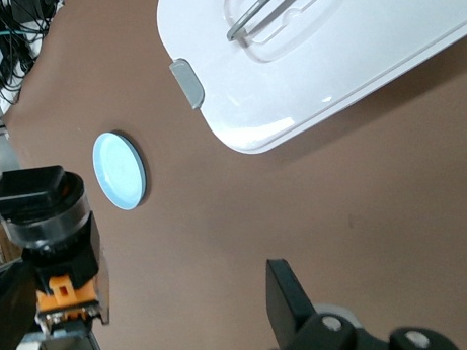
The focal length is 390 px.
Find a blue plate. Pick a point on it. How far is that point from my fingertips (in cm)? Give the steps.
Where the fingertips would meet: at (150, 267), depth ≈ 16.4 cm
Blue plate: at (119, 168), depth ≈ 90.8 cm
Ahead = object depth - fingertip depth = 90.8 - 16.4 = 74.4 cm
Right of the fingertips ≈ -12.2 cm
Down from the fingertips ≈ 4.1 cm
Distance = sqrt(ahead^2 + right^2 + down^2) = sqrt(74.4^2 + (-12.2)^2 + 4.1^2) = 75.5 cm
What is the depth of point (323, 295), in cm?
60.0
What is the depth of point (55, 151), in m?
1.159
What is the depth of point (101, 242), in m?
1.075
